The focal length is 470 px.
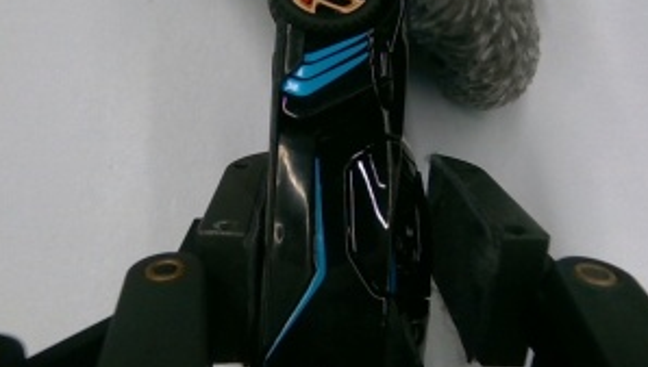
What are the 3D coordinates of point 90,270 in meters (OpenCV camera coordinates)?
(-0.066, 0.024, 0.132)

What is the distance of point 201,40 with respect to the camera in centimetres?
15.1

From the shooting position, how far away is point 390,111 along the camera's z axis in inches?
3.16

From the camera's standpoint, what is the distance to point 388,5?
0.263 feet

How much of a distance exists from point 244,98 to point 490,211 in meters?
0.092

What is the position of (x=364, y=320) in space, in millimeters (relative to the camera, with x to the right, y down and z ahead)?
(6, 22, 78)

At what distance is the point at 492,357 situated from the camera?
79 millimetres

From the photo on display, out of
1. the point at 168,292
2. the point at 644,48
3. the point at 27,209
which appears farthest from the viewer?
the point at 644,48

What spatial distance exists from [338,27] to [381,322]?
4.9 centimetres

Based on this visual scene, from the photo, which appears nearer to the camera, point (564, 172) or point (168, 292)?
point (168, 292)

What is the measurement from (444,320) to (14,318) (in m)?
0.116

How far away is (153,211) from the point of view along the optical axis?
0.137m

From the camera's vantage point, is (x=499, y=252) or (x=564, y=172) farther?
(x=564, y=172)

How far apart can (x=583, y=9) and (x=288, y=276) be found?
0.499ft

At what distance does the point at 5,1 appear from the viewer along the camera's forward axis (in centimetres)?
14.8

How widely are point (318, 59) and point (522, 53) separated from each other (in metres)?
0.077

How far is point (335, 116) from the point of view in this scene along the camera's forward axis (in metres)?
0.078

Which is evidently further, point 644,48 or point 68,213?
point 644,48

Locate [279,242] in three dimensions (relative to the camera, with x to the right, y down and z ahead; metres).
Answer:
(-0.007, 0.009, 0.077)

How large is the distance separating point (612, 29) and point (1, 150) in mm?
204

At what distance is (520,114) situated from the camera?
154 millimetres

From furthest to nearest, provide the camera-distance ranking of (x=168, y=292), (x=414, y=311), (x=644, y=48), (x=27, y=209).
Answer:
(x=644, y=48) > (x=27, y=209) > (x=414, y=311) > (x=168, y=292)

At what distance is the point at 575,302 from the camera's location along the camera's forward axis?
0.209 feet
